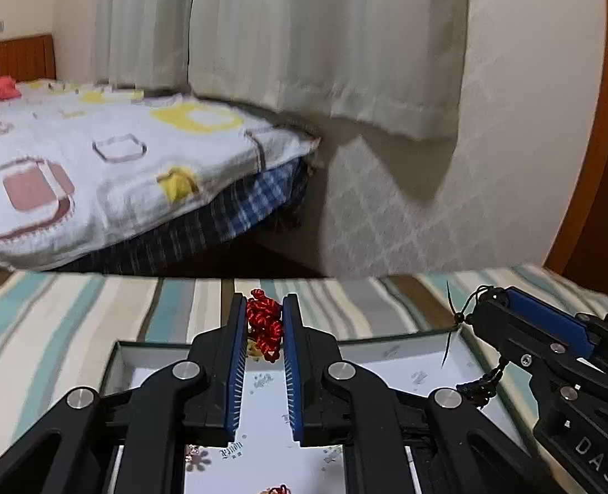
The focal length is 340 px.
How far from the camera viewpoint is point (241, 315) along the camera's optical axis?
0.106 m

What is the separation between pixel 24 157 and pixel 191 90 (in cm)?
67.7

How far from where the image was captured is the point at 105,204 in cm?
52.3

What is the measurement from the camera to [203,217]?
73.2 cm

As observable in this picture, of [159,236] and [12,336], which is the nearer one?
[12,336]

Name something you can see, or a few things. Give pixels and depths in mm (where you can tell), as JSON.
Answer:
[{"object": "red knotted cord ornament", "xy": [264, 319]}, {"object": "patterned quilt", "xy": [43, 173], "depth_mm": 493}]

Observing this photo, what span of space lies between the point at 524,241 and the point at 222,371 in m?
0.910

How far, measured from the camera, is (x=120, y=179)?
567mm

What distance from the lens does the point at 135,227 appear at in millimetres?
554

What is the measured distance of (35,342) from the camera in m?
0.256

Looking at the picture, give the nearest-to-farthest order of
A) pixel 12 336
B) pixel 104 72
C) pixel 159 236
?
pixel 12 336 → pixel 159 236 → pixel 104 72

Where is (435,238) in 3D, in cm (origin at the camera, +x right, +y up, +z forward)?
(36.3, 1.8, 89.9)

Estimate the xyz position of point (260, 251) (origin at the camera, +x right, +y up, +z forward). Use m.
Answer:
(-0.159, -0.018, 1.254)

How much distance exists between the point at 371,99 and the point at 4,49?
7.805ft

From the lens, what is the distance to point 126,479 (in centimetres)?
4.2

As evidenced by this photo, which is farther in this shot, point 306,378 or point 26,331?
point 26,331

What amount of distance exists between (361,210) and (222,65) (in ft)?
2.003

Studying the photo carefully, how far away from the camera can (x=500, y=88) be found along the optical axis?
25.53 inches
